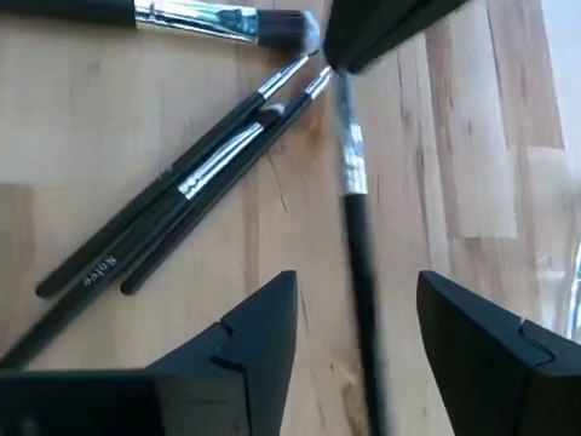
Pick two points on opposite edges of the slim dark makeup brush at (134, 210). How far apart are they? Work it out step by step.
Actual span ≈ 13.5 cm
Edges: (40, 296), (307, 54)
Span in the image = sqrt((307 - 40)^2 + (296 - 54)^2) = 360 px
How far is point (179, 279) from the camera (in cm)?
14.2
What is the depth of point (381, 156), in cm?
18.0
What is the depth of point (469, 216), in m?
0.192
